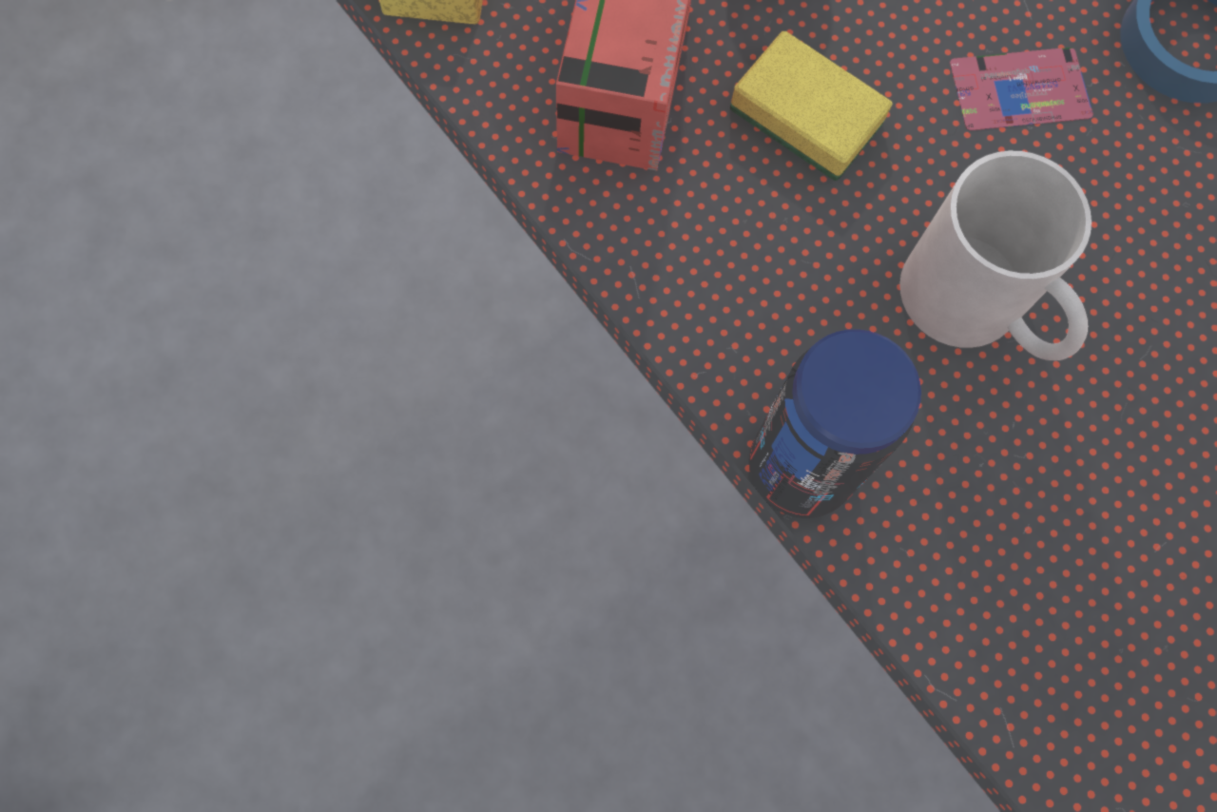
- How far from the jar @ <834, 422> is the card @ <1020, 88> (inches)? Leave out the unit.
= 14.1
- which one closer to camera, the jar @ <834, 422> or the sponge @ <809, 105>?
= jar
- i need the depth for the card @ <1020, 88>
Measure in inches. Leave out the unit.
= 31.4
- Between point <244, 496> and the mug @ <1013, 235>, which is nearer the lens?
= mug @ <1013, 235>
